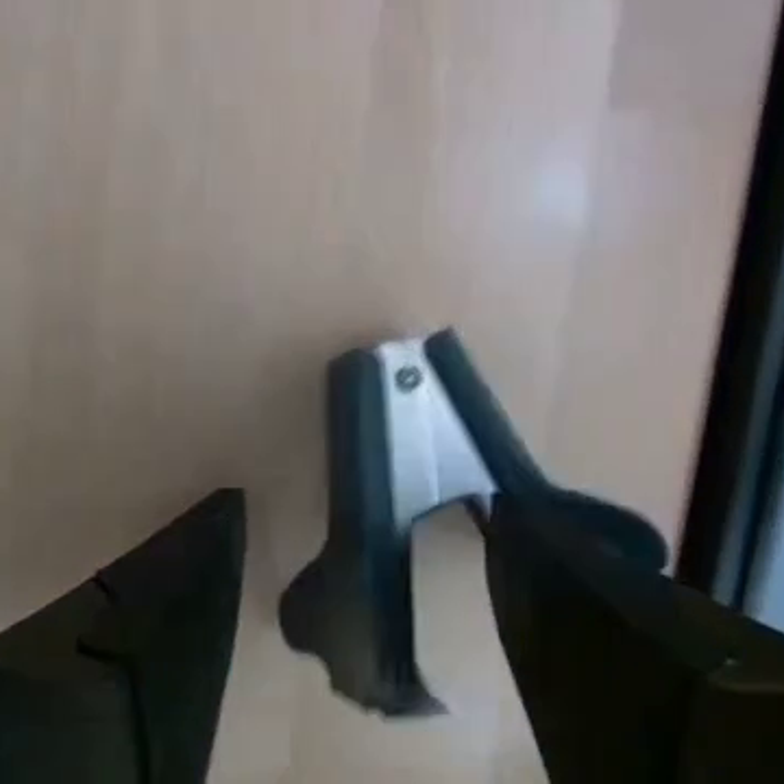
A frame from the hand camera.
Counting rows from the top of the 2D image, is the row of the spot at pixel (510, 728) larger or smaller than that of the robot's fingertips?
The row number is larger for the spot at pixel (510, 728).
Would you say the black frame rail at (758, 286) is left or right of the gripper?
That's right.
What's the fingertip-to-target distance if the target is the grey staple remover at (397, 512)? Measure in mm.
The grey staple remover at (397, 512) is 13 mm away.
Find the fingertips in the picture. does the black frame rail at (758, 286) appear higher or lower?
In the picture, the black frame rail at (758, 286) appears higher than the fingertips.
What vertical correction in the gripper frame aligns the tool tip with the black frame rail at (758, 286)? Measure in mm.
The gripper's vertical error to the black frame rail at (758, 286), expressed in its own frame, is 26 mm up.
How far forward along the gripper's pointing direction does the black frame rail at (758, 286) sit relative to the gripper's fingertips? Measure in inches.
2.3 in ahead.
